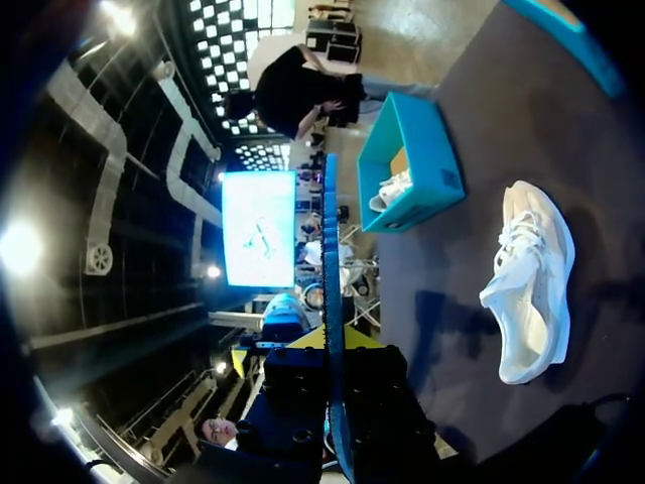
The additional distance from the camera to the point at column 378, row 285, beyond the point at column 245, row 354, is 2.90 m.
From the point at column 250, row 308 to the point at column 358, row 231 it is 4.46 m.
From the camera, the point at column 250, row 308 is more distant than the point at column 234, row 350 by 6.01 m.
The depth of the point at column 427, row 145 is 0.40 m.
